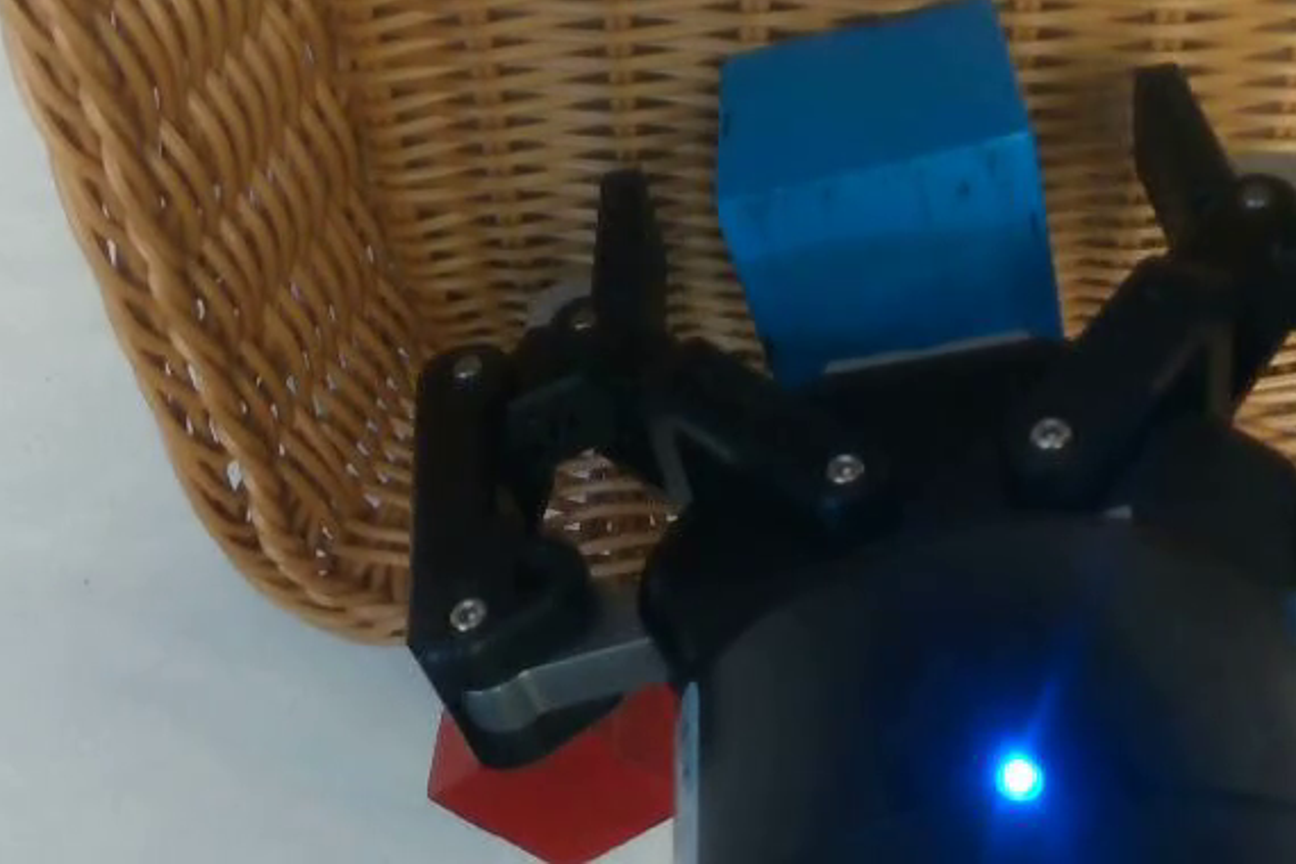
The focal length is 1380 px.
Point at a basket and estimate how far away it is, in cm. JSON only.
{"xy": [264, 135], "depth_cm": 24.3}
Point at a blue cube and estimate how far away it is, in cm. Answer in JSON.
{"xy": [883, 194], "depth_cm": 21.4}
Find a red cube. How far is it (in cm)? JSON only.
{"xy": [549, 783], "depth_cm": 34.1}
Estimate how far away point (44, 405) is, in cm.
33.2
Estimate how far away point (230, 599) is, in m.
0.375
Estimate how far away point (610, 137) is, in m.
0.267
